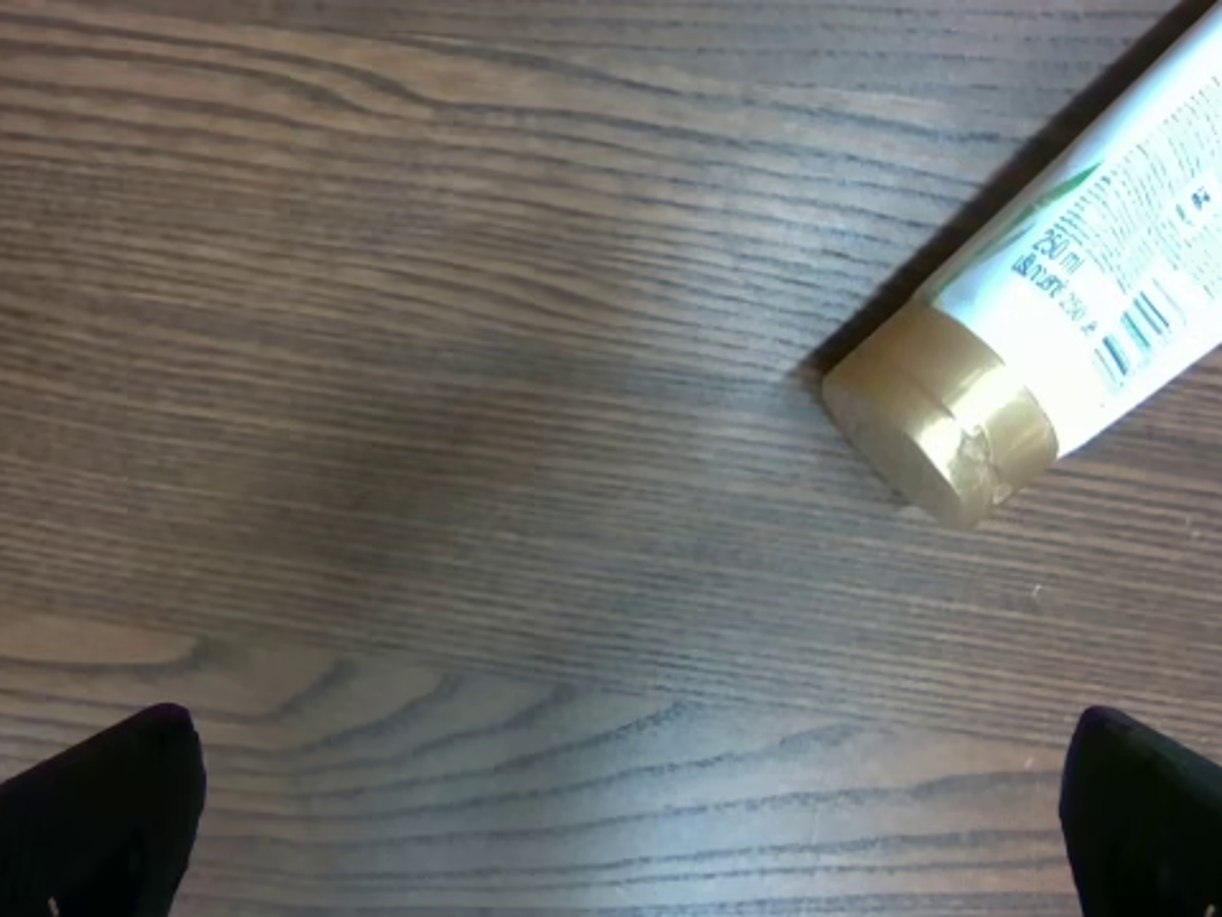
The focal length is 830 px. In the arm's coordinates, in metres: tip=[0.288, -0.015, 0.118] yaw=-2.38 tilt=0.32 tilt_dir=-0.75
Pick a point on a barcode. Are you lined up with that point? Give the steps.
Barcode: pixel (1144, 327)
Spot straight below the gripper: (626, 521)
Offset right in the image ~ 0.108 m
Offset up in the image ~ 0.051 m
Image right, in the arm's axes = (cos(yaw), sin(yaw)) = (cos(-2.38), sin(-2.38)) = (-0.724, -0.690)
Image up, in the arm's axes = (-sin(yaw), cos(yaw)) = (0.690, -0.724)
Move = offset right * image right + offset up * image up = 0.108 * (-0.724, -0.690) + 0.051 * (0.690, -0.724) = (-0.043, -0.111) m
New position = tip + move = (0.288, -0.015) + (-0.043, -0.111) = (0.245, -0.126) m
Distance to move = sqrt((-0.043)**2 + (-0.111)**2) = 0.119 m
Lined up (within 0.02 m)? 0.119 >= 0.02, so no
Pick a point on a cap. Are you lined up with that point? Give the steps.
Cap: pixel (935, 408)
Spot straight below the gripper: (626, 521)
Offset right in the image ~ 0.065 m
Offset up in the image ~ 0.035 m
Image right, in the arm's axes = (cos(yaw), sin(yaw)) = (cos(-2.38), sin(-2.38)) = (-0.724, -0.690)
Image up, in the arm's axes = (-sin(yaw), cos(yaw)) = (0.690, -0.724)
Move = offset right * image right + offset up * image up = 0.065 * (-0.724, -0.690) + 0.035 * (0.690, -0.724) = (-0.023, -0.070) m
New position = tip + move = (0.288, -0.015) + (-0.023, -0.070) = (0.265, -0.085) m
Distance to move = sqrt((-0.023)**2 + (-0.070)**2) = 0.074 m
Lined up (within 0.02 m)? 0.074 >= 0.02, so no
